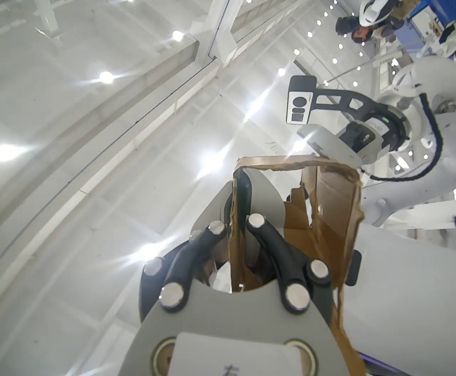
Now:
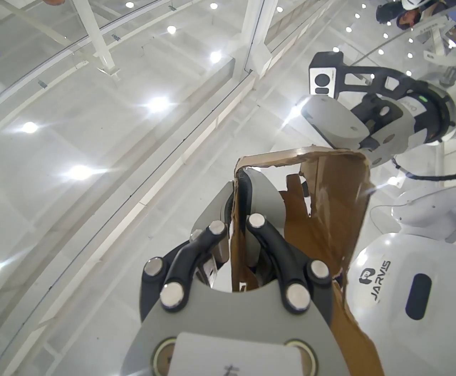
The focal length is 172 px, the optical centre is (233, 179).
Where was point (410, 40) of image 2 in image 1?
[360, 54]
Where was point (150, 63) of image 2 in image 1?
[101, 30]
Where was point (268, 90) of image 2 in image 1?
[230, 82]
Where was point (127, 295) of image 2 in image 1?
[68, 294]
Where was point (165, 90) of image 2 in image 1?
[116, 64]
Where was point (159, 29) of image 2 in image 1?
out of view
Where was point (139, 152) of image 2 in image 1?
[82, 131]
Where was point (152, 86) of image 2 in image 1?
[102, 56]
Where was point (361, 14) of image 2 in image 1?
[322, 21]
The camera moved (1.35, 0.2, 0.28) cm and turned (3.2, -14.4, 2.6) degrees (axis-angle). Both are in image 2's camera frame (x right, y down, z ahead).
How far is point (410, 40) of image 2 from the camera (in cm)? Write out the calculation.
Match in image 1: (360, 54)
Lens distortion: too large to triangulate
Depth ~ 422.6 cm
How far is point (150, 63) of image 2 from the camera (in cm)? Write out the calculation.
Match in image 1: (101, 30)
Lens distortion: too large to triangulate
Depth ~ 383.0 cm
